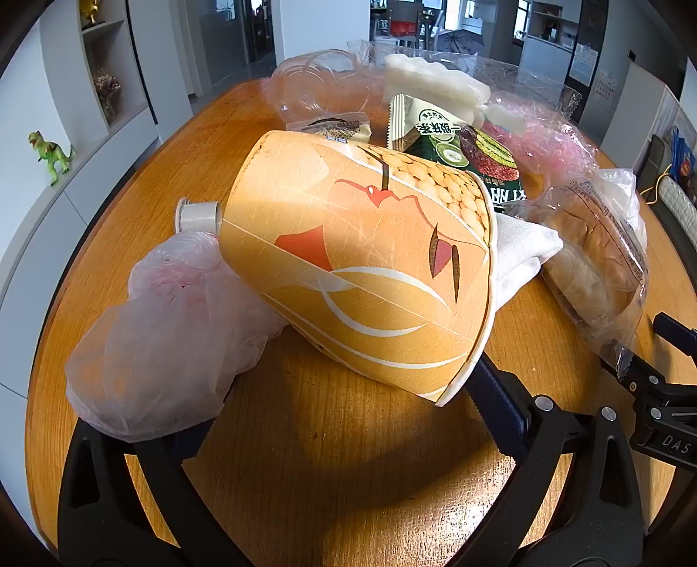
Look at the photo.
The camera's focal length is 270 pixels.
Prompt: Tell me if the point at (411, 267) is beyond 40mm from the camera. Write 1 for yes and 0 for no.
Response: 1

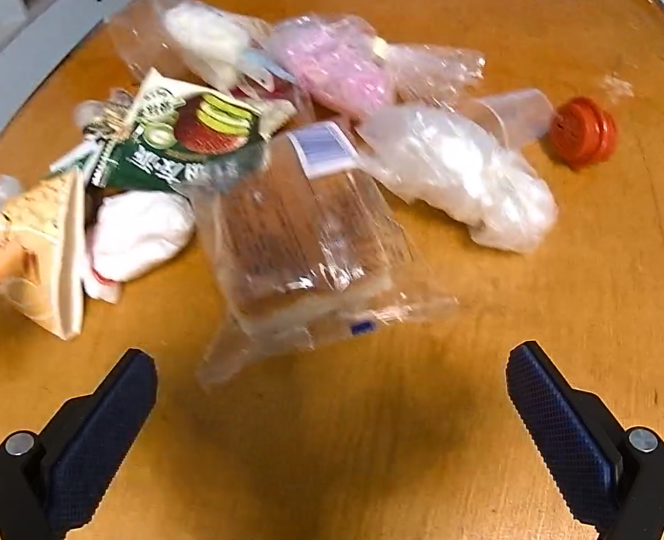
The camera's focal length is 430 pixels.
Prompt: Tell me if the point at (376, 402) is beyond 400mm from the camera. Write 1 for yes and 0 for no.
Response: 0

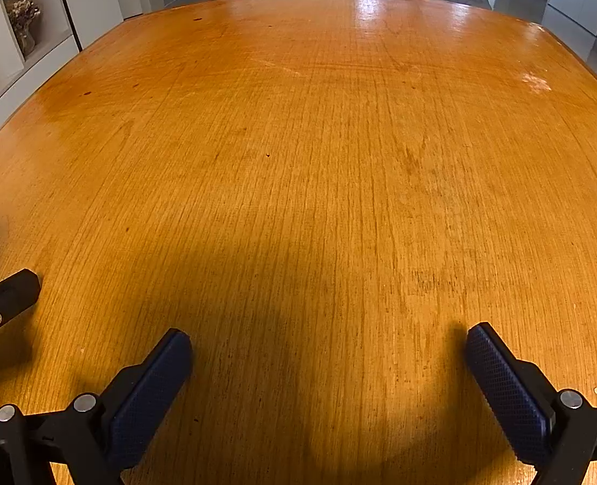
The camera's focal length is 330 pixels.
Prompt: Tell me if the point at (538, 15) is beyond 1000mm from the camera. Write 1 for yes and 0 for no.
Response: 1

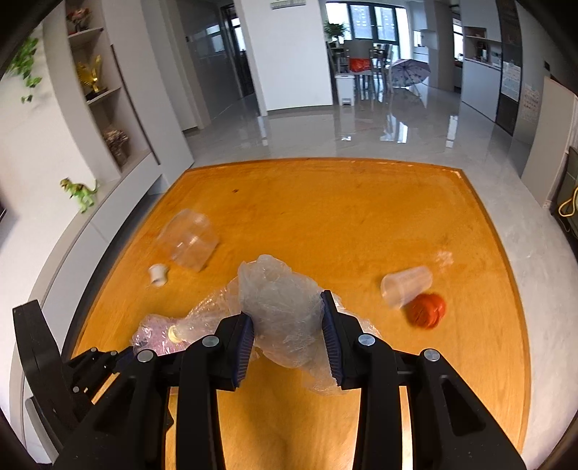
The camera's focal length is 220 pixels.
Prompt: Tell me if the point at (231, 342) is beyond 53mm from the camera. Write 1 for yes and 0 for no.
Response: 1

